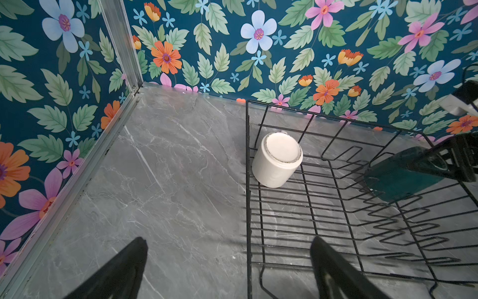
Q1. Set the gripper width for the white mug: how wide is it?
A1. Just about 0.110 m.

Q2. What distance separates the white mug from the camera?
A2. About 0.304 m from the camera.

